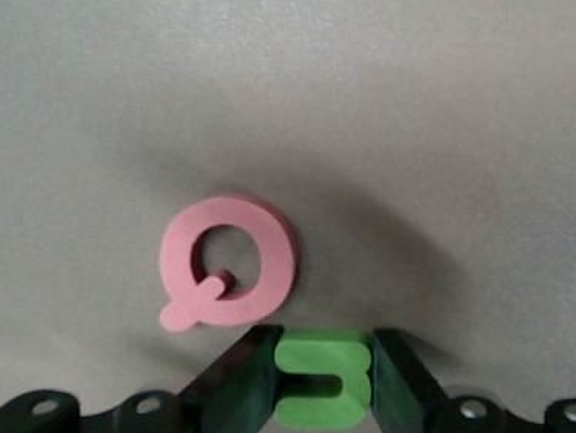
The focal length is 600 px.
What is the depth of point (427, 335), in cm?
15.4
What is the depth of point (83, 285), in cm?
15.4
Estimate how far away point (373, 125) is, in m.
0.149
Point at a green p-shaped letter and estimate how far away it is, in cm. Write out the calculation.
Pixel: (321, 402)
Edge pixels: (322, 330), (322, 429)
Size in pixels = 429 - 330 = 99 px
Real size ≈ 2.4 cm
Depth = focal length × real size / size in pixels = 600 × 2.4 / 99 = 14.5 cm
